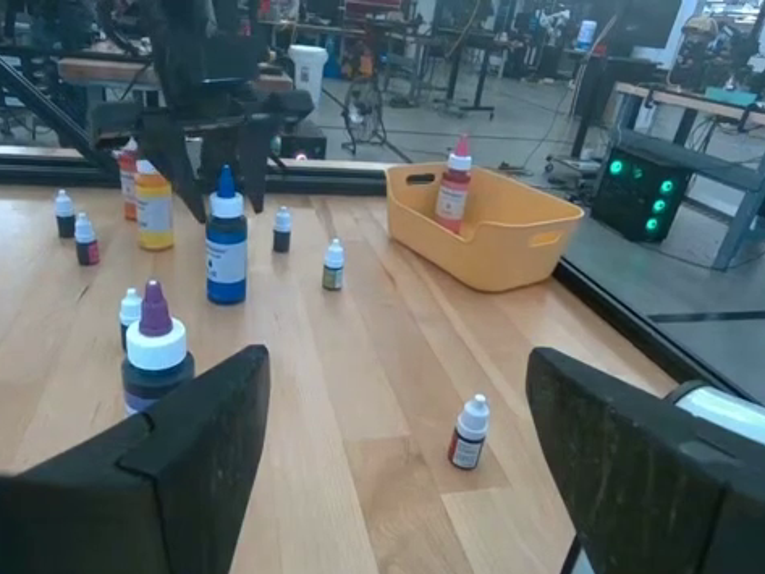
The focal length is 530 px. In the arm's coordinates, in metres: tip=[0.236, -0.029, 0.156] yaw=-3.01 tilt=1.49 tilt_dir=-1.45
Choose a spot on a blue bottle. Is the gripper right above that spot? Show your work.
Blue bottle: at (227, 223)
Where the gripper would land: below the image
Offset right in the image ≈ -0.100 m
Offset up in the image ≈ 0.312 m
Image right, in the arm's axes = (cos(yaw), sin(yaw)) = (cos(-3.01), sin(-3.01)) = (-0.991, -0.131)
Image up, in the arm's axes = (-sin(yaw), cos(yaw)) = (0.131, -0.991)
Move = offset right × image right + offset up × image up = -0.100 × (-0.991, -0.131) + 0.312 × (0.131, -0.991) = (0.140, -0.296) m
Target = tip + move = (0.236, -0.029) + (0.140, -0.296) = (0.376, -0.325) m
Distance to move = √(0.140² + (-0.296)²) = 0.327 m
Lined up (within 0.02 m)? 0.327 ≥ 0.02, so no
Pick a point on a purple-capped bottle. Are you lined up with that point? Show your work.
Purple-capped bottle: at (159, 361)
Where the gripper would land: below the image
Offset right in the image ≈ -0.090 m
Offset up in the image ≈ 0.114 m
Image right, in the arm's axes = (cos(yaw), sin(yaw)) = (cos(-3.01), sin(-3.01)) = (-0.991, -0.131)
Image up, in the arm's axes = (-sin(yaw), cos(yaw)) = (0.131, -0.991)
Move = offset right × image right + offset up × image up = -0.090 × (-0.991, -0.131) + 0.114 × (0.131, -0.991) = (0.104, -0.101) m
Target = tip + move = (0.236, -0.029) + (0.104, -0.101) = (0.340, -0.130) m
Distance to move = √(0.104² + (-0.101)²) = 0.145 m
Lined up (within 0.02 m)? 0.145 ≥ 0.02, so no
